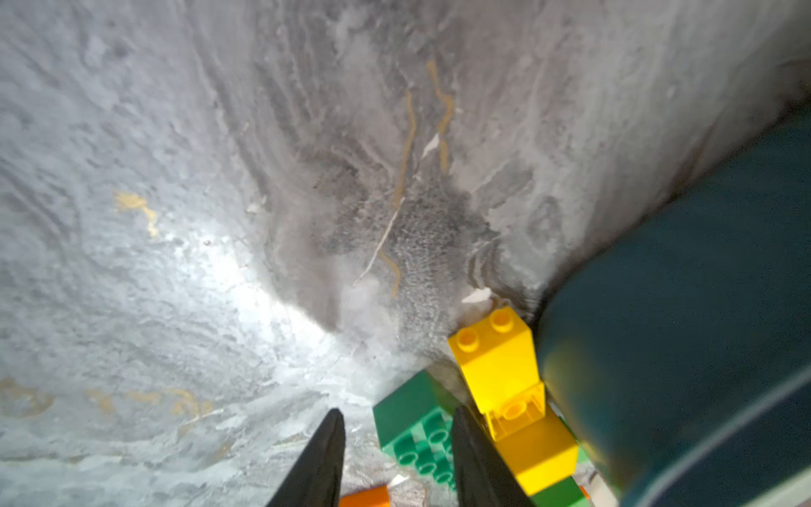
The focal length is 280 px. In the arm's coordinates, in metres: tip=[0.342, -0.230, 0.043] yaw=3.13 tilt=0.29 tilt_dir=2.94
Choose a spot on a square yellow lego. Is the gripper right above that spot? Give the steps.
Square yellow lego: pixel (494, 349)
Spot straight below the gripper: (373, 354)
Error right in the picture ~ 0.046 m
Error up in the picture ~ 0.005 m
Picture right, in the arm's axes = (cos(yaw), sin(yaw)) = (cos(3.13), sin(3.13)) = (-1.000, 0.012)
Picture up, in the arm's axes = (-sin(yaw), cos(yaw)) = (-0.012, -1.000)
Move = error right * picture right + error up * picture up = 0.046 * (-1.000, 0.012) + 0.005 * (-0.012, -1.000) = (-0.046, -0.004) m
Target = tip + move = (0.342, -0.230) + (-0.046, -0.004) = (0.296, -0.234) m
Length of the move = sqrt((-0.046)**2 + (-0.004)**2) = 0.046 m
Lined up (within 0.02 m)? 0.046 >= 0.02, so no
